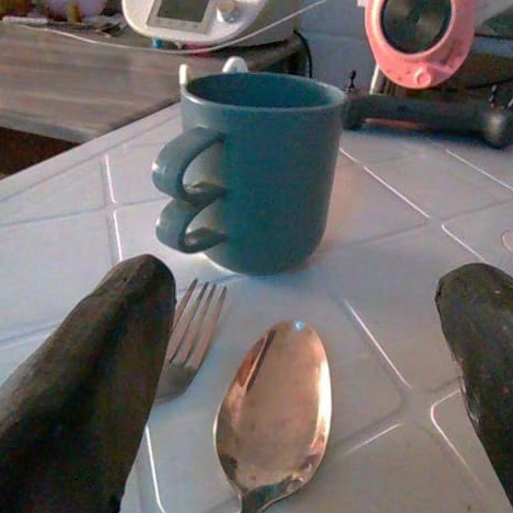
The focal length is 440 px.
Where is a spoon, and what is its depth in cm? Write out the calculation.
Position in the image: (276, 414)
Endpoints: (216, 421), (330, 421)
Apparent size = 330 − 216 = 114 px
True size ≈ 4.1 cm
Distance from the camera = focal length × true size ÷ apparent size = 440 × 4.1 ÷ 114 = 15.8 cm
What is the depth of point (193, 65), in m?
0.666
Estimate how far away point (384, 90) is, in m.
0.558
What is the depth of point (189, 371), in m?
0.174
